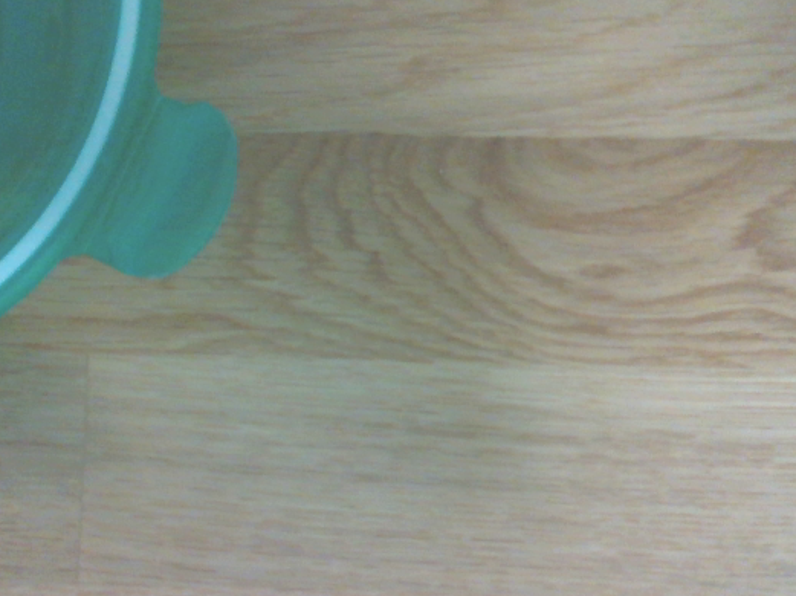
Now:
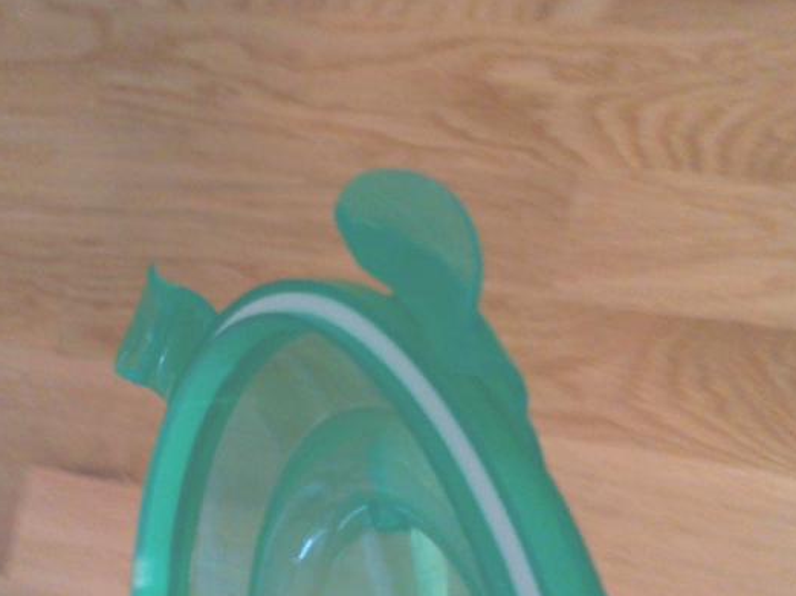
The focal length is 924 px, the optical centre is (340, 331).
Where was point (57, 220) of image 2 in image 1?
out of view
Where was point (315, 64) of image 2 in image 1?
out of view
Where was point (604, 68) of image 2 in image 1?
out of view
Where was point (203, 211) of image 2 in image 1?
out of view
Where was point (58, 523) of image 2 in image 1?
out of view
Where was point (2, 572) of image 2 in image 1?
out of view
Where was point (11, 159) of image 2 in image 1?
out of view
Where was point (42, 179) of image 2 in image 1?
out of view
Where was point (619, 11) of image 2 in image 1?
out of view
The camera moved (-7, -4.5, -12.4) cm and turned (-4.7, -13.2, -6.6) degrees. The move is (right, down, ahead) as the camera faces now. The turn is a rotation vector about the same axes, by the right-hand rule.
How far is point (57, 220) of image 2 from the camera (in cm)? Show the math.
In image 1: out of view, so can't triangulate
Estimated depth ≈ 39.5 cm
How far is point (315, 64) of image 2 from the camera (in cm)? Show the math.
In image 1: out of view, so can't triangulate
Estimated depth ≈ 36.5 cm
